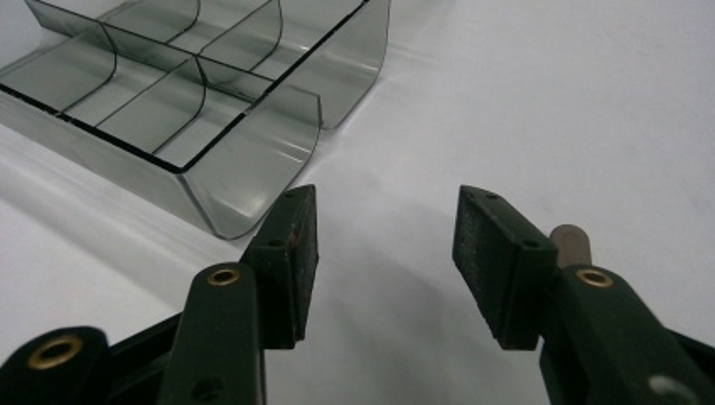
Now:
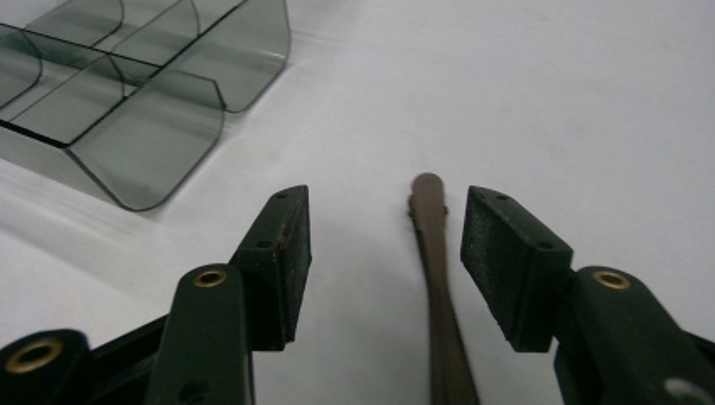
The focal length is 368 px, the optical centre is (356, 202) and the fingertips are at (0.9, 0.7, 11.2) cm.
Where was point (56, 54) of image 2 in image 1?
[133, 51]
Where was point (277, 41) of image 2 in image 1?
[375, 54]
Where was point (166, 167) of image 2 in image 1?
[262, 192]
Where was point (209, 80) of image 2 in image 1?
[315, 95]
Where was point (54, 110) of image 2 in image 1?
[139, 116]
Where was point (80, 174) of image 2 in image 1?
[183, 200]
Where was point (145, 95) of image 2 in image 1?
[259, 112]
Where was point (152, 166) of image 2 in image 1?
[250, 190]
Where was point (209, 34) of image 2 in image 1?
[322, 47]
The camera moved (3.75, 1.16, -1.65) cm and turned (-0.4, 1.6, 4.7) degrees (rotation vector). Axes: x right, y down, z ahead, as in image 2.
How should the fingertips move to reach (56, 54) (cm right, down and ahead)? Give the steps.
In image 1: (133, 51)
Lens distortion: small
Corrected for the turn = (133, 51) rotated by (0.4, -1.6, -4.7) degrees = (106, 65)
Disparity in x = 106 - 56 = 50 px
Pixels from centre = 106 - 356 = -250 px
Depth = (focal length × move right - pixels from centre × move ahead) / disparity = (368 × 3.75 - (-250) × (-1.65)) / 50 = (1380 - 412.5) / 50 = 967.5 / 50 = 19.4 cm
Right of the camera ≈ -16.0 cm
Down from the camera ≈ -7.9 cm
Offset = (right, down, depth) - fingertips = (-16.0, -7.9, 19.4) - (0.9, 0.7, 11.2) = (-16.9, -8.6, 8.2) cm
Would the fingertips close on that exact spot? no
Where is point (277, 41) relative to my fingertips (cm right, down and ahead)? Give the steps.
In image 1: (375, 54)
Lens distortion: small
Corrected for the turn = (375, 54) rotated by (0.4, -1.6, -4.7) degrees = (352, 50)
Disparity in x = 352 - 277 = 75 px
Pixels from centre = 352 - 356 = -4 px
Depth = (focal length × move right - pixels from centre × move ahead) / disparity = (368 × 3.75 - (-4) × (-1.65)) / 75 = (1380 - 6.6) / 75 = 1373.4 / 75 = 18.3 cm
Right of the camera = (x - centre x) × depth / focal length = (277 - 356) × 18.3 / 368 = -3.9 cm
Down from the camera = (y - centre y) × depth / focal length = (41 - 202) × 18.3 / 368 = -8.0 cm
Offset = (right, down, depth) - fingertips = (-3.9, -8.0, 18.3) - (0.9, 0.7, 11.2) = (-4.8, -8.7, 7.1) cm
Would the fingertips close on that exact spot? no
